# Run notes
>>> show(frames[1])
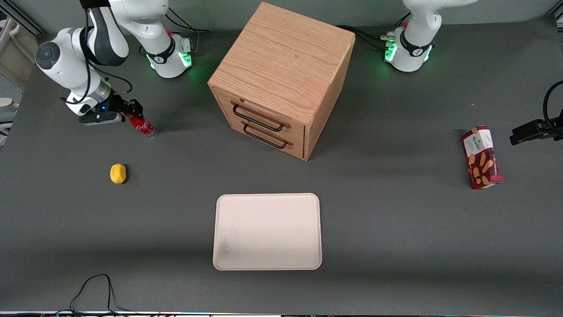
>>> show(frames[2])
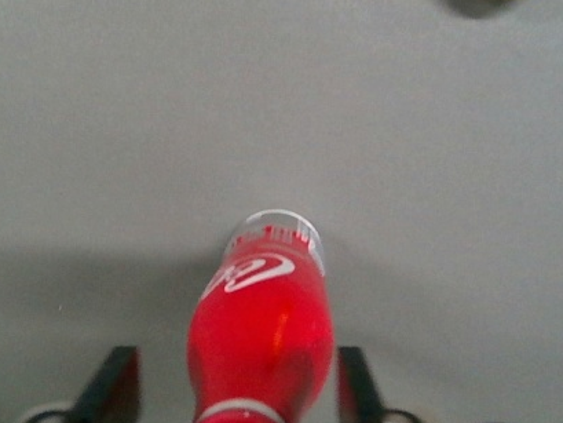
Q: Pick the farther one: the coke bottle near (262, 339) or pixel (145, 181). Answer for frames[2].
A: pixel (145, 181)
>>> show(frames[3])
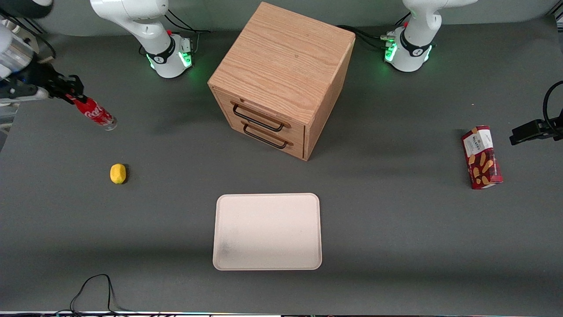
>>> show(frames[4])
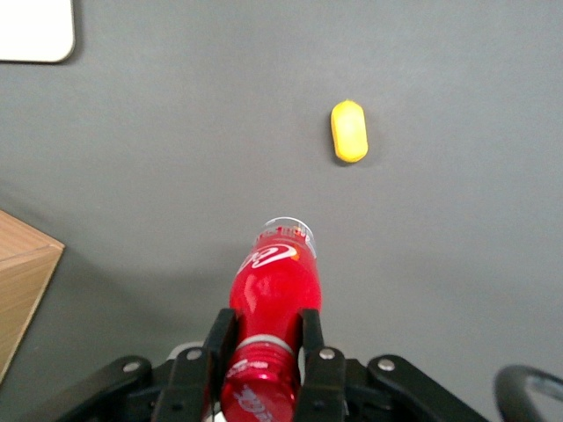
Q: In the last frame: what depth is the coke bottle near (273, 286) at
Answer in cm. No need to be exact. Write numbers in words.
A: sixteen centimetres
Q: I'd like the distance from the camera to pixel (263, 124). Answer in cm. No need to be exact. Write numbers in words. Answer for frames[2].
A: twenty-eight centimetres
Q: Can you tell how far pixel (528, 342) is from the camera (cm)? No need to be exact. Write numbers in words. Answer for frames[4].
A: fifty-three centimetres
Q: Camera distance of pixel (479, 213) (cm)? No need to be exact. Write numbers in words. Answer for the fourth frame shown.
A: fifty centimetres
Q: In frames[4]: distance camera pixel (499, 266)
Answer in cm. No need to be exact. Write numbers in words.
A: fifty-two centimetres
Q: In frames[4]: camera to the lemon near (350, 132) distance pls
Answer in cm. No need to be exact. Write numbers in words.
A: forty-five centimetres
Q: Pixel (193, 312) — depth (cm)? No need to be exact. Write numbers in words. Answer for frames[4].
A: fifty-five centimetres
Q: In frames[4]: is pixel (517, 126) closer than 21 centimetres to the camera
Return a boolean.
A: false
